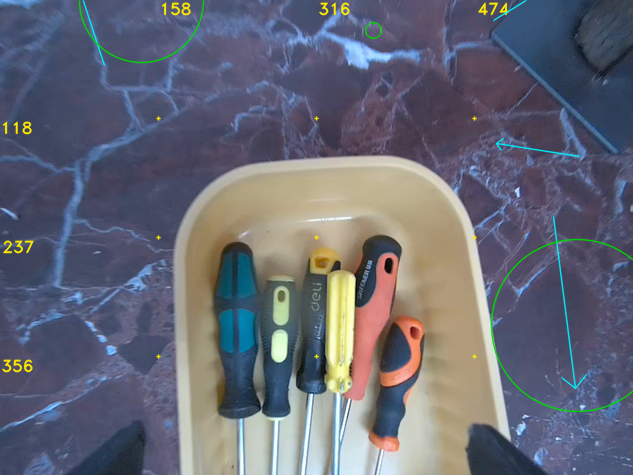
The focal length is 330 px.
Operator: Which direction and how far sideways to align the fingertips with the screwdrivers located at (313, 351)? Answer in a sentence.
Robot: The horizontal offset in the image from the tool tip to the screwdrivers located at (313, 351) is 0.7 cm to the right.
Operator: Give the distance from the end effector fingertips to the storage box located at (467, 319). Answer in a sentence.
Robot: The straight-line distance between the gripper tips and the storage box located at (467, 319) is 13.6 cm.
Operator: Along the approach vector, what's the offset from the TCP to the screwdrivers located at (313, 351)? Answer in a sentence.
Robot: Projected onto the approach axis, the distance from the fingertips to the screwdrivers located at (313, 351) comes to 10.2 cm.
